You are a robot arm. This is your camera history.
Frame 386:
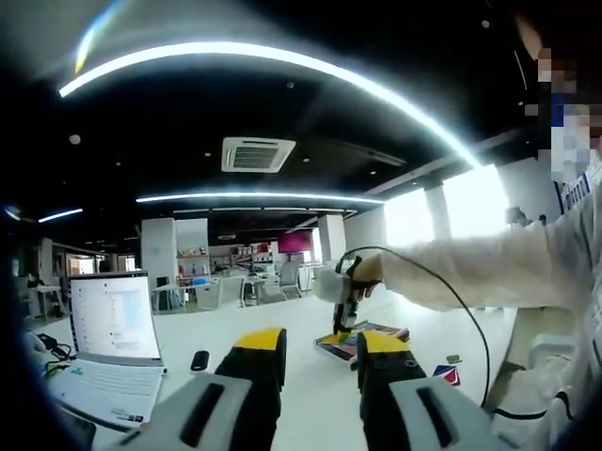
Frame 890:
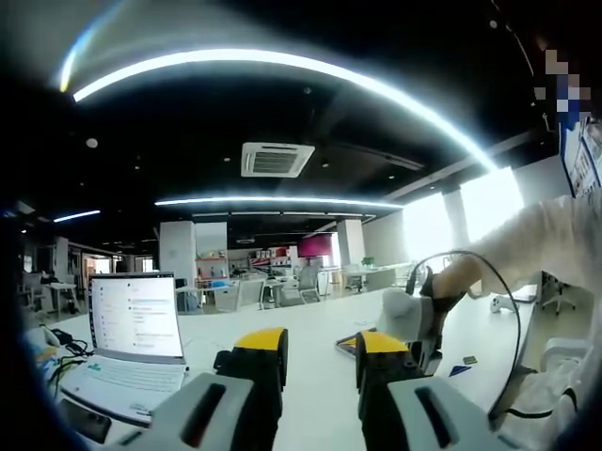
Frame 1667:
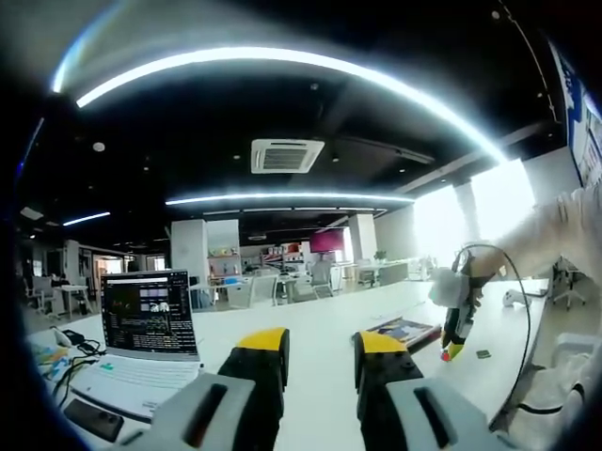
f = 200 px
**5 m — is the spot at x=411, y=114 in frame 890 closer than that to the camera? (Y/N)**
Y

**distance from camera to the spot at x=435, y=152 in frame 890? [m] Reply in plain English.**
By my estimate, the spot at x=435, y=152 in frame 890 is 2.81 m from the camera.

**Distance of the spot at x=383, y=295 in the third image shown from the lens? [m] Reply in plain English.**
The depth of the spot at x=383, y=295 in the third image shown is 1.11 m.

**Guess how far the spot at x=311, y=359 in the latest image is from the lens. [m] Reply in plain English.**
From where the picture was taken, the spot at x=311, y=359 in the latest image is about 0.44 m away.

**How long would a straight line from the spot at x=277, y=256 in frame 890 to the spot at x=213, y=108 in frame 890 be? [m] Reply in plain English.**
Going straight from the spot at x=277, y=256 in frame 890 to the spot at x=213, y=108 in frame 890 covers 3.35 m.

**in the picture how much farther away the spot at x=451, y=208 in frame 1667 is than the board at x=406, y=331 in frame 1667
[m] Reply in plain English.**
The spot at x=451, y=208 in frame 1667 is farther from the camera than the board at x=406, y=331 in frame 1667 by 3.21 m.

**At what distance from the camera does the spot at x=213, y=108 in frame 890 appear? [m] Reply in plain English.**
The photo places the spot at x=213, y=108 in frame 890 at a depth of 1.63 m.

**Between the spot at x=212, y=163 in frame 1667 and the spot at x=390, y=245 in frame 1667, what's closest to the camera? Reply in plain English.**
Looking at the spot at x=212, y=163 in frame 1667 and the spot at x=390, y=245 in frame 1667, the camera sits closer to the spot at x=212, y=163 in frame 1667.

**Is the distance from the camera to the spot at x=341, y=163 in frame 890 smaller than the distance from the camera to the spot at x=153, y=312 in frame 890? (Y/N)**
N

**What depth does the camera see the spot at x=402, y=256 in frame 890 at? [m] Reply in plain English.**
The distance from the camera to the spot at x=402, y=256 in frame 890 is 4.48 m.

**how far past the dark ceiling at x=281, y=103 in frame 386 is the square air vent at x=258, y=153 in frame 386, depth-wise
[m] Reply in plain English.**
Depth-wise, the square air vent at x=258, y=153 in frame 386 exceeds the dark ceiling at x=281, y=103 in frame 386 by 0.48 m.

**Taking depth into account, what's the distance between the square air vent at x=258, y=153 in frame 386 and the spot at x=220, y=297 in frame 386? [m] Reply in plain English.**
The vector from the square air vent at x=258, y=153 in frame 386 to the spot at x=220, y=297 in frame 386 has a length of 1.79 m.

